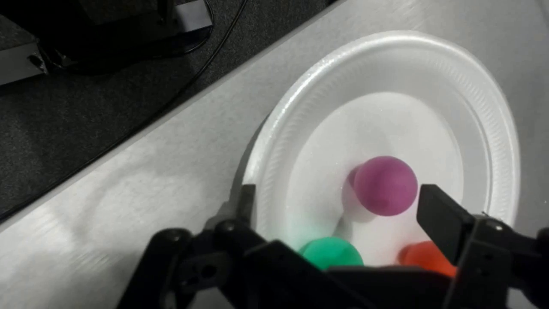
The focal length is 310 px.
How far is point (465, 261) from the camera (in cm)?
9.0
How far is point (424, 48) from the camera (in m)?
0.196
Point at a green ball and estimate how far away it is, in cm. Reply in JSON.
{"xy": [328, 251], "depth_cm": 19.4}
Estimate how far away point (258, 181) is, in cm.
18.3
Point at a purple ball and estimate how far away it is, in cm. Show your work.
Pixel: (386, 180)
Edges: (372, 158), (399, 213)
Size in pixels = √((399 - 372)² + (213 - 158)²) = 61 px
True size ≈ 3.7 cm
Depth = focal length × true size / size in pixels = 310 × 3.7 / 61 = 18.8 cm
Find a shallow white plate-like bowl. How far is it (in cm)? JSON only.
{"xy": [399, 98], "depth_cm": 21.9}
